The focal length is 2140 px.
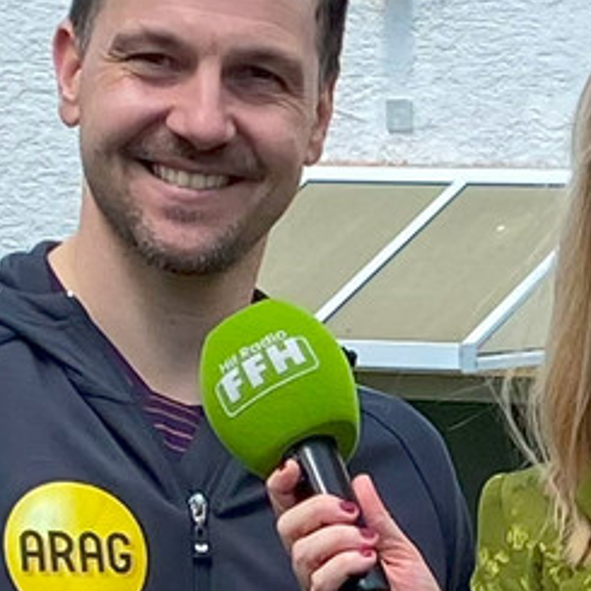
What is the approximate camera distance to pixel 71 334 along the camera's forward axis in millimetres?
2589

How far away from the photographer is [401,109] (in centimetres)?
744

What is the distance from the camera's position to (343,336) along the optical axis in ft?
22.1

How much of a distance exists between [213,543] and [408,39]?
16.6ft

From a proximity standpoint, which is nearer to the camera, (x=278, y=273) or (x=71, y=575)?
(x=71, y=575)

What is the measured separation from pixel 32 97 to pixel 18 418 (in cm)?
549

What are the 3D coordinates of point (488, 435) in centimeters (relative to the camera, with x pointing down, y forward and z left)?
(50, 763, -69)

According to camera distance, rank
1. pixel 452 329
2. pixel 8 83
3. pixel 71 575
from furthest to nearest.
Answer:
pixel 8 83
pixel 452 329
pixel 71 575

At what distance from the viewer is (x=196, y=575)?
2.48 m

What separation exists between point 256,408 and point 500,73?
17.0 ft

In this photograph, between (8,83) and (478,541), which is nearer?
(478,541)

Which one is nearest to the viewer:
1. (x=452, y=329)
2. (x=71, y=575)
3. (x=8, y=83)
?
(x=71, y=575)

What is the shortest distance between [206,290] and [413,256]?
446cm

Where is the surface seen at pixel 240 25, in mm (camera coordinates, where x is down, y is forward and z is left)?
(-321, 2542, 66)

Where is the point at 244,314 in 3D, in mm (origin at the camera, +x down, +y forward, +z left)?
(21, 2396, 56)

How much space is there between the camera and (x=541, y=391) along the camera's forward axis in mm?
2677

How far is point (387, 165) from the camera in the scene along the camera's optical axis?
752 centimetres

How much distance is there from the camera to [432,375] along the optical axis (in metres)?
6.72

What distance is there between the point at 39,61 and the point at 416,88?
141cm

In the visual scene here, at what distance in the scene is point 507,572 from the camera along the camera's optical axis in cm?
255

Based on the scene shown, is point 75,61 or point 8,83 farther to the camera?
point 8,83

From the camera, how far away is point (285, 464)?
2.24 m

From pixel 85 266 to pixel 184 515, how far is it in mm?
352
